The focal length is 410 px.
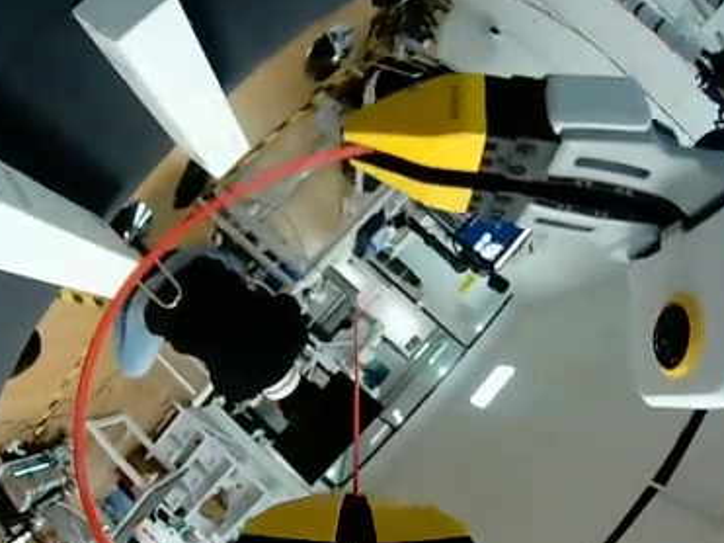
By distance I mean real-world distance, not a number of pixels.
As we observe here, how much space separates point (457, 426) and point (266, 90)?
13.495 feet

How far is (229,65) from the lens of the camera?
0.51 m

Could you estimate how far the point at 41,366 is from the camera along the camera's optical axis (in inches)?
65.07

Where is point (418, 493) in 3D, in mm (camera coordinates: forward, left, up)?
(3780, -597, -2269)

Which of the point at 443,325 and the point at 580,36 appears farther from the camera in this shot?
the point at 443,325

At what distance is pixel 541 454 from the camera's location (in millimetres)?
2550

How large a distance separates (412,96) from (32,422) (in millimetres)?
2805

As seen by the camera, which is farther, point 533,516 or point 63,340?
point 533,516

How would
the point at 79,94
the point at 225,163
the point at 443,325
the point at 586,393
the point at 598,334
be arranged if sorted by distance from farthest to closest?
the point at 443,325 → the point at 598,334 → the point at 586,393 → the point at 225,163 → the point at 79,94

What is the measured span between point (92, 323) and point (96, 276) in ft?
6.17

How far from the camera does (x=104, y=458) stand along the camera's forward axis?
316.4cm

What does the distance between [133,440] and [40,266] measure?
168.83 inches

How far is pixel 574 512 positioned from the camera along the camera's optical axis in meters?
1.73

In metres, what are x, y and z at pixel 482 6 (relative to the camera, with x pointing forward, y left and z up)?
(2.247, -0.796, 1.783)

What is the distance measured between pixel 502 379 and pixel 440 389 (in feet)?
5.32

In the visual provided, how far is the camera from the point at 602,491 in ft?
5.54

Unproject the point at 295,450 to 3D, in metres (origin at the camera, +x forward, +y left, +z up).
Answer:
(2.127, 0.373, -0.992)

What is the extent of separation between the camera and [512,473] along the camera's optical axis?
105.53 inches

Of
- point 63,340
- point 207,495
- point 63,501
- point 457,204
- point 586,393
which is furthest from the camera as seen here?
point 207,495

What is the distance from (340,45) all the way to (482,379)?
4426mm

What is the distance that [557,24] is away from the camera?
195.1 centimetres

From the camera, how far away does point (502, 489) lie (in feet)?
8.50

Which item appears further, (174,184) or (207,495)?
(207,495)
